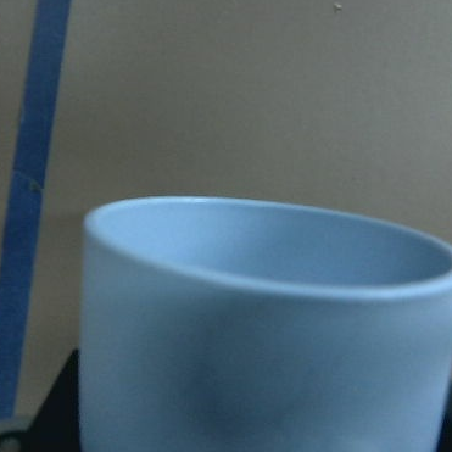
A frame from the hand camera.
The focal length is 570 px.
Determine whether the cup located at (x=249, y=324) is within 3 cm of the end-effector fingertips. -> No
